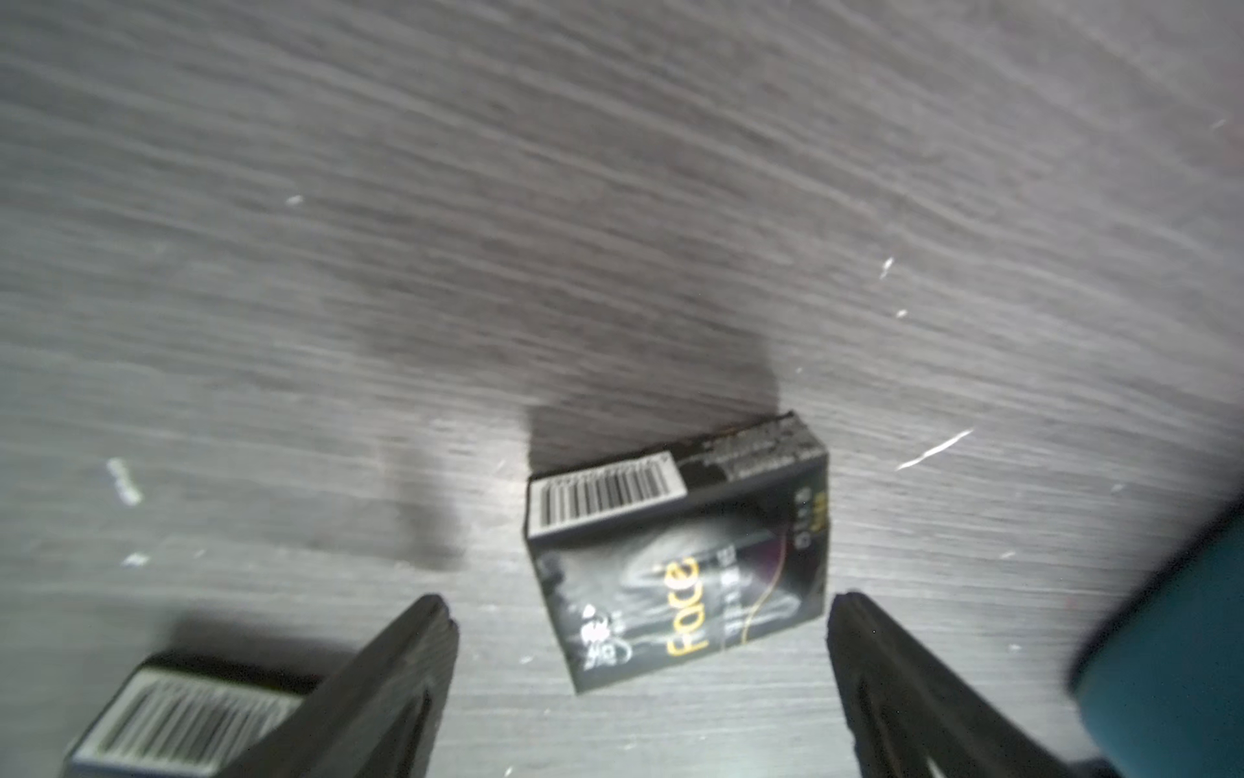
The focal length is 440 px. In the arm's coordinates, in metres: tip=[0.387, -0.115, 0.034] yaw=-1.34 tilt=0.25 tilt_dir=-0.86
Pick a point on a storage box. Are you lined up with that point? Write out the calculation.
Storage box: at (680, 536)
Spot straight below the gripper: (631, 622)
Error right in the image ≈ 0.010 m
Error up in the image ≈ 0.023 m
Image right, in the arm's axes = (cos(yaw), sin(yaw)) = (cos(-1.34), sin(-1.34)) = (0.229, -0.973)
Image up, in the arm's axes = (-sin(yaw), cos(yaw)) = (0.973, 0.229)
Move = error right × image right + error up × image up = 0.010 × (0.229, -0.973) + 0.023 × (0.973, 0.229) = (0.025, -0.004) m
Target = tip + move = (0.387, -0.115) + (0.025, -0.004) = (0.412, -0.119) m
Distance to move = √(0.025² + (-0.004)²) = 0.025 m
Lined up (within 0.02 m)? 0.025 ≥ 0.02, so no
